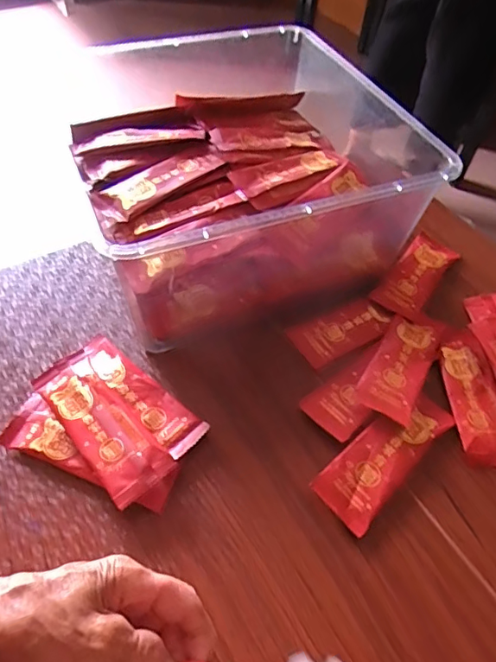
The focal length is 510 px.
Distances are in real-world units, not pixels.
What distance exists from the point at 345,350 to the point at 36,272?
30.7 centimetres

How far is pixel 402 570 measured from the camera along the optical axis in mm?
354

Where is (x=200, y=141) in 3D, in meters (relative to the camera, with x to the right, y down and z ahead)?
(-0.047, -0.188, 0.507)

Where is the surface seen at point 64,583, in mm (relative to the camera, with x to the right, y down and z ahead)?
(-96, 133, 269)

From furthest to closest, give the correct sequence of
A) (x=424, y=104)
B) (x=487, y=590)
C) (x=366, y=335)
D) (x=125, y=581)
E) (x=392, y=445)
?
(x=424, y=104), (x=366, y=335), (x=392, y=445), (x=487, y=590), (x=125, y=581)

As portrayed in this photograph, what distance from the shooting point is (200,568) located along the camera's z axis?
0.343 meters

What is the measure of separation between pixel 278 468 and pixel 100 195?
0.286 metres

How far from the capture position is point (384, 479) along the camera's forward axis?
38.3 cm

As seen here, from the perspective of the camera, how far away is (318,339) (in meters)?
0.464

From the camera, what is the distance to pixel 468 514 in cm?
37.8

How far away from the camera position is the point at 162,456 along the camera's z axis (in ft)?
1.205

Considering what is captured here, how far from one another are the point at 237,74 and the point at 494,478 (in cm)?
50.5

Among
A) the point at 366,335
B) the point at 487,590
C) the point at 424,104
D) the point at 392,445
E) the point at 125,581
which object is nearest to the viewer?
the point at 125,581

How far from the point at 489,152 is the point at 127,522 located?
1756 millimetres

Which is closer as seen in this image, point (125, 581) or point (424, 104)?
point (125, 581)

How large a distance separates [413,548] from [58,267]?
15.76 inches

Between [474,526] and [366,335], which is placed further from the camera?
[366,335]

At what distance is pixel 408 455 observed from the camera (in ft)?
1.301

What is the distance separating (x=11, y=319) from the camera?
0.468 m

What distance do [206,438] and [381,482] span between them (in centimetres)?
13.6

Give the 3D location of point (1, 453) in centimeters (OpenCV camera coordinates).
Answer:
(-18.5, 9.2, 38.4)

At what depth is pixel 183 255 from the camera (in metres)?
0.415

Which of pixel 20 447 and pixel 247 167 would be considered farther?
pixel 247 167
